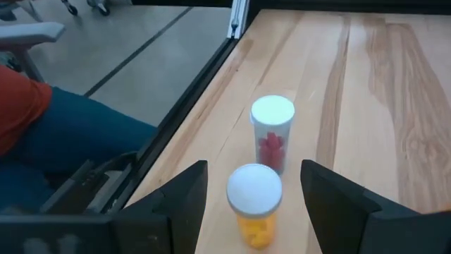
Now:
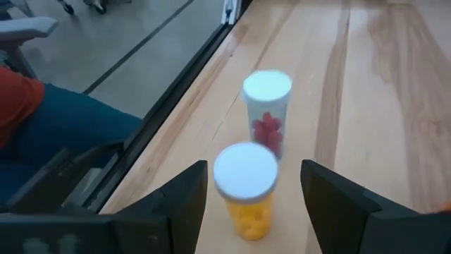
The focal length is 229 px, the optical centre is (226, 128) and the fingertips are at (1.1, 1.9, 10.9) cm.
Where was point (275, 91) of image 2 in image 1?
[280, 116]
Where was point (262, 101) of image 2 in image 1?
[268, 124]
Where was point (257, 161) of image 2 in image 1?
[264, 182]
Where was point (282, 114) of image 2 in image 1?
[286, 135]
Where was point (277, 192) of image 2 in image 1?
[281, 208]
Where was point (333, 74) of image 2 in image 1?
[332, 92]
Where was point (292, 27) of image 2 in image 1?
[295, 44]
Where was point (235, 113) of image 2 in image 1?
[241, 128]
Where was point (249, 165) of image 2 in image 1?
[257, 185]
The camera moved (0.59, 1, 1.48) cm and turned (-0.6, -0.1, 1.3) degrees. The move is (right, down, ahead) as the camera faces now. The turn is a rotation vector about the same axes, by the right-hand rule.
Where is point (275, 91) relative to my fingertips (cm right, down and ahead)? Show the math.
In image 1: (280, 116)
Lens distortion: small
With the camera's turn undone = (280, 116) rotated by (0.6, 0.1, -1.3) degrees = (280, 112)
Parallax in y = 112 - 91 = 21 px
Pixels from centre = 112 - 128 = -16 px
Depth = (focal length * move down - pixels from centre * move ahead) / parallax = (229 * 1 - (-16) * 1.48) / 21 = (229 - (-23.68)) / 21 = 252.68 / 21 = 12.0 cm
Right of the camera = (x - centre x) * depth / focal length = (275 - 226) * 12.0 / 229 = 2.6 cm
Down from the camera = (y - centre y) * depth / focal length = (91 - 128) * 12.0 / 229 = -1.9 cm
From the fingertips = (right, down, depth) - fingertips = (2.6, -1.9, 12.0) - (1.1, 1.9, 10.9) = (1.5, -3.8, 1.1) cm
Is that point where the fingertips would close? no
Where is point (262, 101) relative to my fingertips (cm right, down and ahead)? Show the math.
In image 1: (268, 124)
Lens distortion: small
With the camera's turn undone = (268, 124) rotated by (0.6, 0.1, -1.3) degrees = (268, 121)
Parallax in y = 121 - 101 = 20 px
Pixels from centre = 121 - 128 = -7 px
Depth = (focal length * move down - pixels from centre * move ahead) / parallax = (229 * 1 - (-7) * 1.48) / 20 = (229 - (-10.36)) / 20 = 239.36 / 20 = 12.0 cm
Right of the camera = (x - centre x) * depth / focal length = (262 - 226) * 12.0 / 229 = 1.9 cm
Down from the camera = (y - centre y) * depth / focal length = (101 - 128) * 12.0 / 229 = -1.4 cm
From the fingertips = (right, down, depth) - fingertips = (1.9, -1.4, 12.0) - (1.1, 1.9, 10.9) = (0.8, -3.3, 1.1) cm
Is that point where the fingertips would close? no
